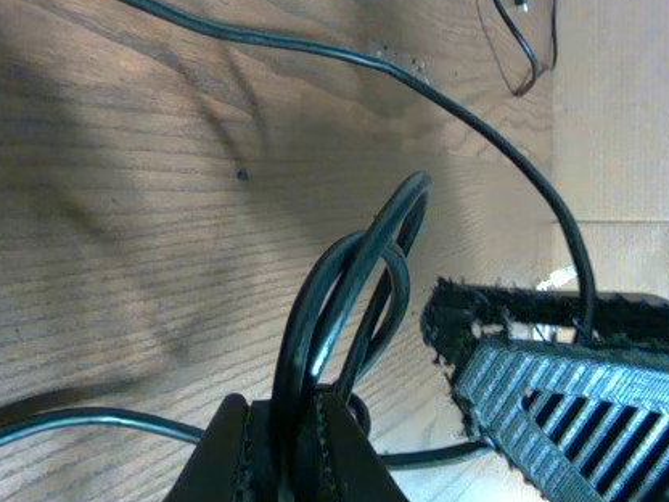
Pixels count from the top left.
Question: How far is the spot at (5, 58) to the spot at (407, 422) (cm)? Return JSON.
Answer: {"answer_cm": 29.1}

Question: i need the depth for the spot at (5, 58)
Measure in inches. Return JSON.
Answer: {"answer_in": 4.5}

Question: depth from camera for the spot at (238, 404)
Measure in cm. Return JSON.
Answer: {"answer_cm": 8.5}

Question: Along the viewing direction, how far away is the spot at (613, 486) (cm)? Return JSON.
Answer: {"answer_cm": 12.4}

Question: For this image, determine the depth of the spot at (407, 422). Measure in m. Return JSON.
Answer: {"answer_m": 0.331}

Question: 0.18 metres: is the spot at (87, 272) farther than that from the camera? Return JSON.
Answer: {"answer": false}

